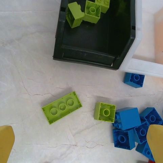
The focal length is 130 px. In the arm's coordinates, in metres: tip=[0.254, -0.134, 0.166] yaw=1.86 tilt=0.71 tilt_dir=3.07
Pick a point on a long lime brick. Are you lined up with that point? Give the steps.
Long lime brick: at (62, 107)
Spot straight below the gripper: (55, 119)
Gap right in the image: about 0.011 m
Gap up in the image: about 0.019 m
Image right, in the arm's axes = (cos(yaw), sin(yaw)) = (cos(1.86), sin(1.86)) = (-0.285, 0.958)
Image up, in the arm's axes = (-sin(yaw), cos(yaw)) = (-0.958, -0.285)
Move = gap right * image right + gap up * image up = 0.011 * (-0.285, 0.958) + 0.019 * (-0.958, -0.285) = (-0.021, 0.005) m
Goal = tip + move = (0.254, -0.134) + (-0.021, 0.005) = (0.233, -0.129) m
Length of the move = sqrt((-0.021)^2 + 0.005^2) = 0.022 m
Lined up (within 0.02 m)? 0.022 >= 0.02, so no
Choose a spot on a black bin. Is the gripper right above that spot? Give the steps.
Black bin: at (88, 56)
Spot straight below the gripper: (55, 119)
Gap right in the image: about 0.047 m
Gap up in the image: about 0.101 m
Image right, in the arm's axes = (cos(yaw), sin(yaw)) = (cos(1.86), sin(1.86)) = (-0.285, 0.958)
Image up, in the arm's axes = (-sin(yaw), cos(yaw)) = (-0.958, -0.285)
Move = gap right * image right + gap up * image up = 0.047 * (-0.285, 0.958) + 0.101 * (-0.958, -0.285) = (-0.110, 0.016) m
Goal = tip + move = (0.254, -0.134) + (-0.110, 0.016) = (0.144, -0.118) m
Length of the move = sqrt((-0.110)^2 + 0.016^2) = 0.111 m
Lined up (within 0.02 m)? 0.111 >= 0.02, so no
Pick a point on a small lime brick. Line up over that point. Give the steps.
Small lime brick: at (104, 112)
Spot straight below the gripper: (55, 119)
Gap right in the image: about 0.088 m
Gap up in the image: about 0.009 m
Image right, in the arm's axes = (cos(yaw), sin(yaw)) = (cos(1.86), sin(1.86)) = (-0.285, 0.958)
Image up, in the arm's axes = (-sin(yaw), cos(yaw)) = (-0.958, -0.285)
Move = gap right * image right + gap up * image up = 0.088 * (-0.285, 0.958) + 0.009 * (-0.958, -0.285) = (-0.034, 0.082) m
Goal = tip + move = (0.254, -0.134) + (-0.034, 0.082) = (0.220, -0.052) m
Length of the move = sqrt((-0.034)^2 + 0.082^2) = 0.089 m
Lined up before the move (within 0.02 m)? 0.089 >= 0.02, so no
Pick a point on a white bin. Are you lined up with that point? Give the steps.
White bin: at (149, 66)
Spot straight below the gripper: (55, 119)
Gap right in the image: about 0.168 m
Gap up in the image: about 0.093 m
Image right, in the arm's axes = (cos(yaw), sin(yaw)) = (cos(1.86), sin(1.86)) = (-0.285, 0.958)
Image up, in the arm's axes = (-sin(yaw), cos(yaw)) = (-0.958, -0.285)
Move = gap right * image right + gap up * image up = 0.168 * (-0.285, 0.958) + 0.093 * (-0.958, -0.285) = (-0.137, 0.134) m
Goal = tip + move = (0.254, -0.134) + (-0.137, 0.134) = (0.117, 0.000) m
Length of the move = sqrt((-0.137)^2 + 0.134^2) = 0.192 m
Lined up (within 0.02 m)? 0.192 >= 0.02, so no
